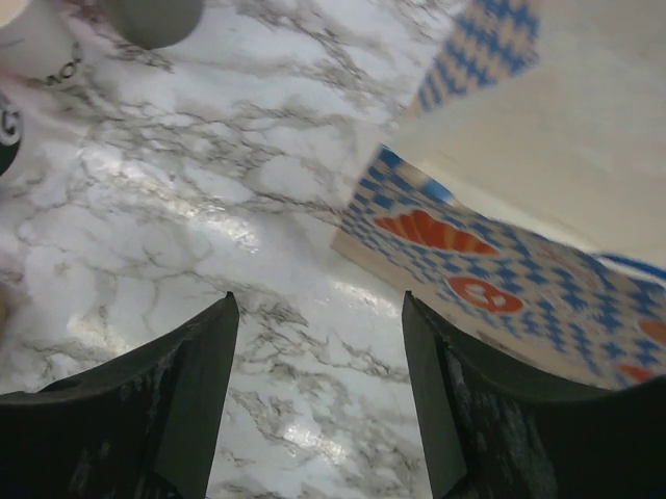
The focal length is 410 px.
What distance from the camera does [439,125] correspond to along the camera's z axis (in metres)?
0.169

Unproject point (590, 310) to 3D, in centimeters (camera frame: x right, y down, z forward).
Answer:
(14.1, 3.2, 22.4)

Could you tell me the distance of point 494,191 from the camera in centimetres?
45.0

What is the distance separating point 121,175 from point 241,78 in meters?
0.165

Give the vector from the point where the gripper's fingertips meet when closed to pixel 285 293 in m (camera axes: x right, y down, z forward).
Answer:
(-0.045, 0.023, 0.271)

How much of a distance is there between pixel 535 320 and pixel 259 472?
298 mm

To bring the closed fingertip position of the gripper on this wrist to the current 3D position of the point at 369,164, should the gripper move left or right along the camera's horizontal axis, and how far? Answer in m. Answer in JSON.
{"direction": "right", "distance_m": 0.021}

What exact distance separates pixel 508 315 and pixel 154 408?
253 mm

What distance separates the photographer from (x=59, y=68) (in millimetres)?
397

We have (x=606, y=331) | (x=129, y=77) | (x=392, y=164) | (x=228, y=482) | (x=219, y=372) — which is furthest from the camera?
(x=129, y=77)

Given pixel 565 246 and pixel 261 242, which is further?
pixel 261 242

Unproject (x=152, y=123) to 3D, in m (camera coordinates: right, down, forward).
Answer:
(-0.195, -0.137, 0.432)

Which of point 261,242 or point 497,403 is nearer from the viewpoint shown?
point 497,403

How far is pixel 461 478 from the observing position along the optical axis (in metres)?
0.082

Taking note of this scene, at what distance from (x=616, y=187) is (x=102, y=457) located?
38.4 centimetres

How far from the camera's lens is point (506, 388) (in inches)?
2.61

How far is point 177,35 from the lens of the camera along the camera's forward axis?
17.22 inches

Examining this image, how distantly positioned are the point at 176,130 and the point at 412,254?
303 millimetres

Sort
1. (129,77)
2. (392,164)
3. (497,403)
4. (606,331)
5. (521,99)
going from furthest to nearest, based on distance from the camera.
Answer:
(129,77) → (521,99) → (606,331) → (392,164) → (497,403)

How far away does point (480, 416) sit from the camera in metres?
0.071

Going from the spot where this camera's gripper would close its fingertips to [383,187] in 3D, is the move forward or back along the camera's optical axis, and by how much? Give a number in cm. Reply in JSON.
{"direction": "forward", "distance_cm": 5.3}

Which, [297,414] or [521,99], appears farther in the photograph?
[297,414]

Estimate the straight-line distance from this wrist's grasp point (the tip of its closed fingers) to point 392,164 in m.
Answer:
0.065

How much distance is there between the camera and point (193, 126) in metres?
0.435

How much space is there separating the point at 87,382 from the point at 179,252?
1.182ft

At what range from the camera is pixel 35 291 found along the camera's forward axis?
0.402 metres

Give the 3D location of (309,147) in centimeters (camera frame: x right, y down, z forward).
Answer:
(-2.8, -11.3, 44.1)
